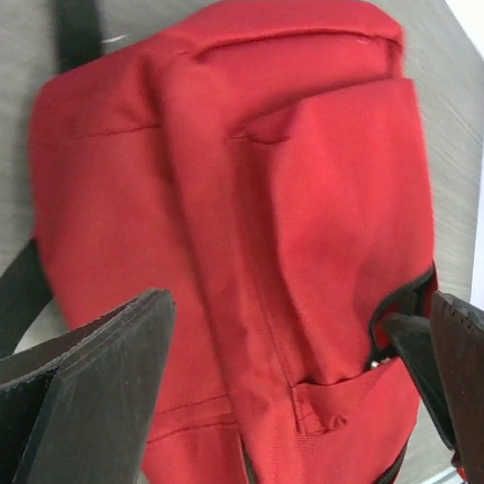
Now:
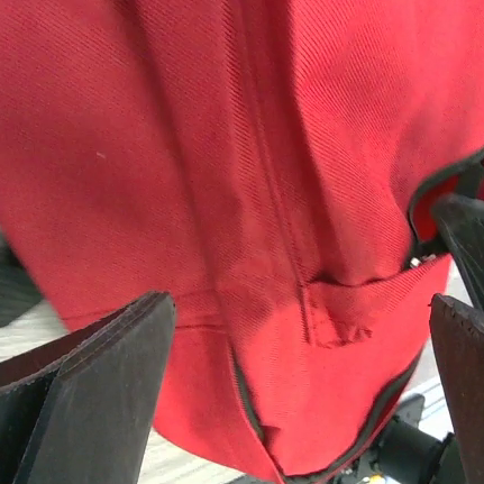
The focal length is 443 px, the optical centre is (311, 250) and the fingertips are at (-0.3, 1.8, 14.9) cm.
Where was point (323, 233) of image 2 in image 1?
[304, 347]
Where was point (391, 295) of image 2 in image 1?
[358, 391]
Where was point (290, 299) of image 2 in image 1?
[283, 398]
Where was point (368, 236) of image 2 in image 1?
[337, 347]
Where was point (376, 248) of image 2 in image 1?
[344, 356]
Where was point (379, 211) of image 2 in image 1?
[344, 328]
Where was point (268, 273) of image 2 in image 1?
[267, 379]
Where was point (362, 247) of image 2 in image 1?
[332, 355]
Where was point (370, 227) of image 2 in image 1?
[338, 340]
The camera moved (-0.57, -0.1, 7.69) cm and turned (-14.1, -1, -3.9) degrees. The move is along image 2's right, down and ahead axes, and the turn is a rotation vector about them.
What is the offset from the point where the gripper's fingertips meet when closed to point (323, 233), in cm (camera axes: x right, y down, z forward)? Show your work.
Match in image 1: (304, 347)
Lens distortion: small
With the camera's turn undone = (304, 347) rotated by (14.1, 1, 3.9) degrees = (309, 236)
Parallax in x = 309 − 323 = -14 px
Pixels from centre = 309 − 311 = -2 px
Depth = (focal length × move right − pixels from centre × move ahead) / parallax = (443 × (-0.57) − (-2) × 7.69) / (-14) = (-252.51 − (-15.38)) / (-14) = -237.13 / (-14) = 16.9 cm
Right of the camera = (x − centre x) × depth / focal length = (323 − 311) × 16.9 / 443 = 0.5 cm
Down from the camera = (y − centre y) × depth / focal length = (233 − 250) × 16.9 / 443 = -0.6 cm
Offset = (right, down, depth) − fingertips = (0.5, -0.6, 16.9) − (-0.3, 1.8, 14.9) = (0.8, -2.4, 2.0) cm
Between the fingers? no
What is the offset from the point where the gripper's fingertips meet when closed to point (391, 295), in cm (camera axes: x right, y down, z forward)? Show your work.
Match in image 1: (358, 391)
Lens distortion: small
With the camera's turn undone = (358, 391) rotated by (14.1, 1, 3.9) degrees = (358, 281)
Parallax in x = 358 − 391 = -33 px
Pixels from centre = 358 − 311 = 47 px
Depth = (focal length × move right − pixels from centre × move ahead) / parallax = (443 × (-0.57) − 47 × 7.69) / (-33) = (-252.51 − 361.43) / (-33) = -613.94 / (-33) = 18.6 cm
Right of the camera = (x − centre x) × depth / focal length = (391 − 311) × 18.6 / 443 = 3.4 cm
Down from the camera = (y − centre y) × depth / focal length = (295 − 250) × 18.6 / 443 = 1.9 cm
Offset = (right, down, depth) − fingertips = (3.4, 1.9, 18.6) − (-0.3, 1.8, 14.9) = (3.7, 0.1, 3.7) cm
Between the fingers? no
